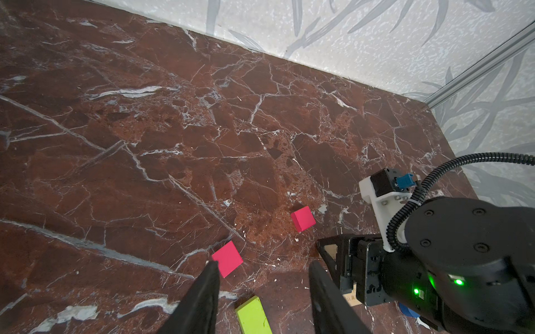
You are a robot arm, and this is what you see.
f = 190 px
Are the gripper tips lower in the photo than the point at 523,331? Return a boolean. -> False
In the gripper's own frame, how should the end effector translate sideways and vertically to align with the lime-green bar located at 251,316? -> 1.6 cm to the left / 16.4 cm down
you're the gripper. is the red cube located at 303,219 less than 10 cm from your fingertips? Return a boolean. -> False
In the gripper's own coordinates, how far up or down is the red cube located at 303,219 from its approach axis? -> 12.0 cm down
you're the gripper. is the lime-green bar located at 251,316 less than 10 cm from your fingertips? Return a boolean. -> False
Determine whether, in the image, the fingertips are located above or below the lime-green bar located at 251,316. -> Above
